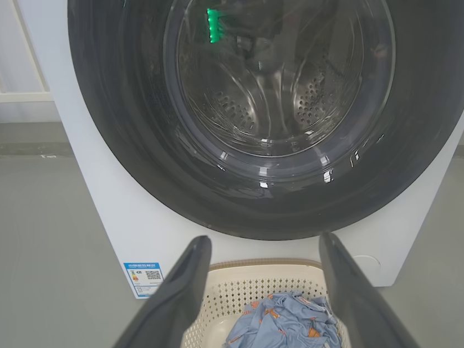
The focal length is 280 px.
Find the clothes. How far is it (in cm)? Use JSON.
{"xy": [284, 332], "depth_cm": 45.3}
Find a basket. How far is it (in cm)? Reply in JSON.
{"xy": [228, 276], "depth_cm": 52.1}
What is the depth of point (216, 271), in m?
0.51
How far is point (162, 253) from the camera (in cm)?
49.4
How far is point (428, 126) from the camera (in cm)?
35.6
